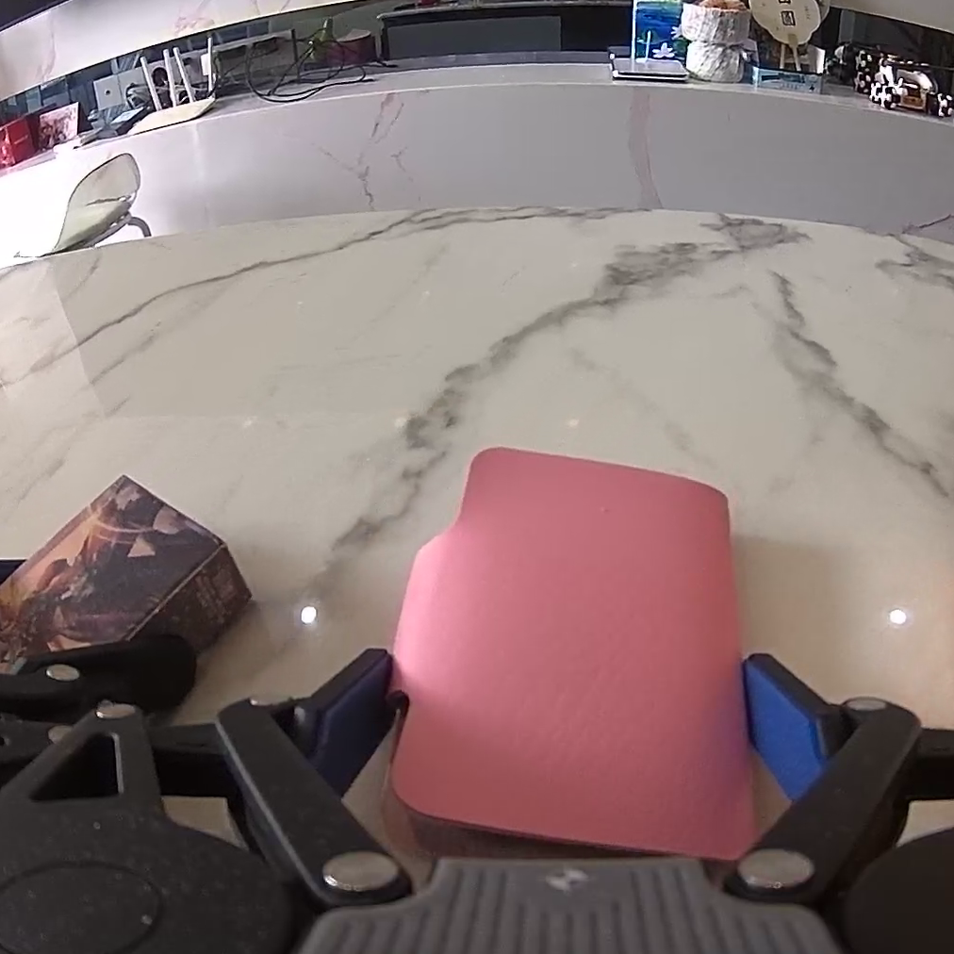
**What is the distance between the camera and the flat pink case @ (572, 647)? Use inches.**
Looks like 5.0 inches.

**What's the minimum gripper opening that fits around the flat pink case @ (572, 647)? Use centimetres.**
6.6 centimetres wide.

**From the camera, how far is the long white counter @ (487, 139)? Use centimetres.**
It's about 123.4 centimetres away.

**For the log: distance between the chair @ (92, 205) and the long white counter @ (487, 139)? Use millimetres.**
Looks like 807 millimetres.

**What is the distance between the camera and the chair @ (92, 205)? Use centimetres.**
It's about 106.9 centimetres away.

